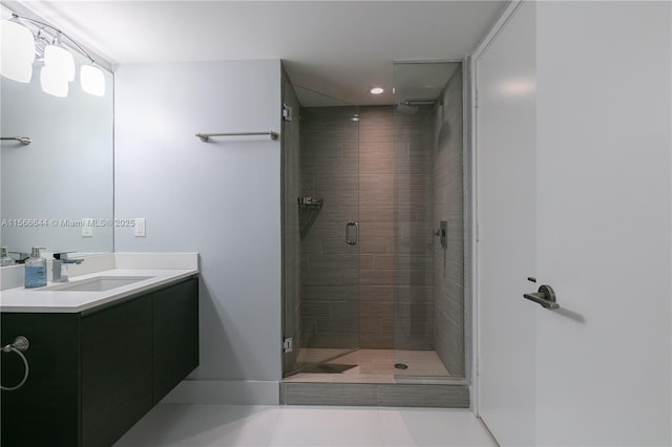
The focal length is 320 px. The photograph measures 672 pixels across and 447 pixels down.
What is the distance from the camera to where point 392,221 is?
9.87 ft

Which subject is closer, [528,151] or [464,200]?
[528,151]

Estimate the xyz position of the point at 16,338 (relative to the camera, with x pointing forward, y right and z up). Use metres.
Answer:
(1.21, -1.21, -0.43)

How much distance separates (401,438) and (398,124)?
6.79 ft

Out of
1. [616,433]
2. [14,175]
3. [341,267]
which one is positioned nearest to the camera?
[616,433]

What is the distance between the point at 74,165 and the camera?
1986 millimetres

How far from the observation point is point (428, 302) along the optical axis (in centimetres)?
241

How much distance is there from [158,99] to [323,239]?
161cm

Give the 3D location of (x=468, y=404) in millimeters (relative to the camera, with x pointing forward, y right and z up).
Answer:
(2113, 875, -1193)

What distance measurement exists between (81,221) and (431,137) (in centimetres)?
243

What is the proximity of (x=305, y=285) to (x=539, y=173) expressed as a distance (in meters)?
1.95

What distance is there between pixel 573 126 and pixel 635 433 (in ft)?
2.46

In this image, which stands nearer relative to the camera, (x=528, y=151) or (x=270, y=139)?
(x=528, y=151)

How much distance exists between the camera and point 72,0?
1.62 m

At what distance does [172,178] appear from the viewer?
228cm

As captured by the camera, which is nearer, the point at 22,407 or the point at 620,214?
the point at 620,214

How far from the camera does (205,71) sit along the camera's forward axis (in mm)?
2266

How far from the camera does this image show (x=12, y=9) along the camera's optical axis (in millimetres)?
1612

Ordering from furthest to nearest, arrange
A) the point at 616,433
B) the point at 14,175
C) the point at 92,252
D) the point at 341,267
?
the point at 341,267 > the point at 92,252 > the point at 14,175 > the point at 616,433

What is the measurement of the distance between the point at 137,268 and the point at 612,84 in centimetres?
264

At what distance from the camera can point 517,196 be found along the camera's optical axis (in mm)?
1531

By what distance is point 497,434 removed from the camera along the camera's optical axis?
1.76 metres

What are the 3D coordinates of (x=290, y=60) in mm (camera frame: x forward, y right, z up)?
(2242, -319, 1141)
